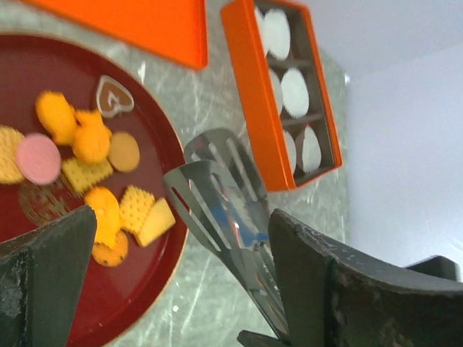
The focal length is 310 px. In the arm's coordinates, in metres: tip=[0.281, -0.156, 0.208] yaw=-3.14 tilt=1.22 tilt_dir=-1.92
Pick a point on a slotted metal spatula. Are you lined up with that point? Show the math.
Slotted metal spatula: pixel (202, 184)
Spot straight below the gripper: (40, 221)
Error right in the picture ≈ 0.015 m
Error up in the picture ≈ 0.015 m
Picture right, in the arm's axes = (cos(yaw), sin(yaw)) = (cos(-3.14), sin(-3.14)) = (-1.000, -0.002)
Picture up, in the arm's axes = (-sin(yaw), cos(yaw)) = (0.002, -1.000)
Move = error right × picture right + error up × picture up = 0.015 × (-1.000, -0.002) + 0.015 × (0.002, -1.000) = (-0.015, -0.015) m
Target = tip + move = (0.281, -0.156) + (-0.015, -0.015) = (0.266, -0.171) m
Distance to move = √((-0.015)² + (-0.015)²) = 0.021 m
Lined up (within 0.02 m)? 0.021 ≥ 0.02, so no
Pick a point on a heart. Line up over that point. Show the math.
Heart: pixel (114, 97)
Spot straight below the gripper: (40, 221)
Error right in the picture ≈ 0.060 m
Error up in the picture ≈ 0.138 m
Picture right, in the arm's axes = (cos(yaw), sin(yaw)) = (cos(-3.14), sin(-3.14)) = (-1.000, -0.002)
Picture up, in the arm's axes = (-sin(yaw), cos(yaw)) = (0.002, -1.000)
Move = error right × picture right + error up × picture up = 0.060 × (-1.000, -0.002) + 0.138 × (0.002, -1.000) = (-0.060, -0.138) m
Target = tip + move = (0.281, -0.156) + (-0.060, -0.138) = (0.221, -0.294) m
Distance to move = √((-0.060)² + (-0.138)²) = 0.150 m
Already lined up (within 0.02 m)? 0.150 ≥ 0.02, so no
